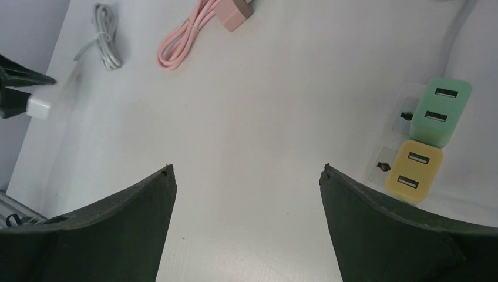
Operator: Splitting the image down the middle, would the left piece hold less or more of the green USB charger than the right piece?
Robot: less
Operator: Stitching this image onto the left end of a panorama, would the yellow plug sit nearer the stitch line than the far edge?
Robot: yes
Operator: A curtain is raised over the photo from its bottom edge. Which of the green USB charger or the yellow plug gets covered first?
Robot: the yellow plug
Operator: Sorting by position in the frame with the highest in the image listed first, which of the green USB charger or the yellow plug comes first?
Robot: the green USB charger
